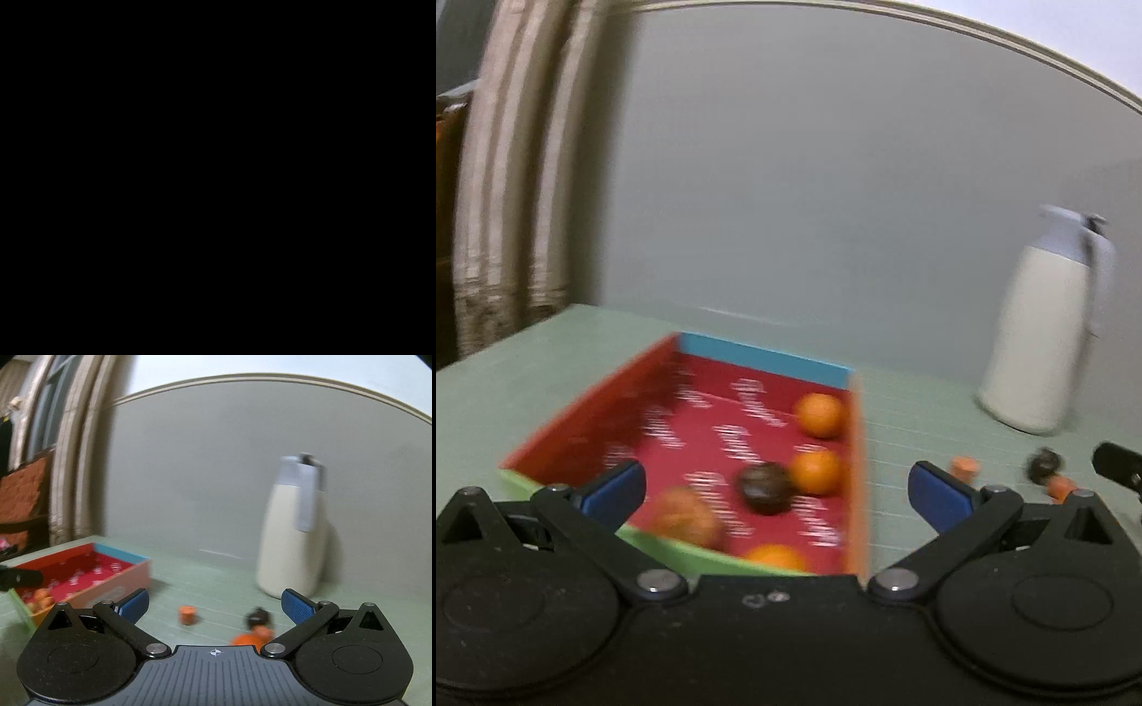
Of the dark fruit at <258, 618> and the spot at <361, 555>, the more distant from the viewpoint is the spot at <361, 555>.
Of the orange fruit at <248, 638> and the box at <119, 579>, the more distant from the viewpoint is the box.
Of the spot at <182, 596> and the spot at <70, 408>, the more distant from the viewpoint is the spot at <70, 408>.
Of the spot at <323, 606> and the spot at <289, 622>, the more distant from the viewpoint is the spot at <289, 622>.
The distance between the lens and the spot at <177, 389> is 50.4 cm.
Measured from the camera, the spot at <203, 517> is 55.0 cm away.
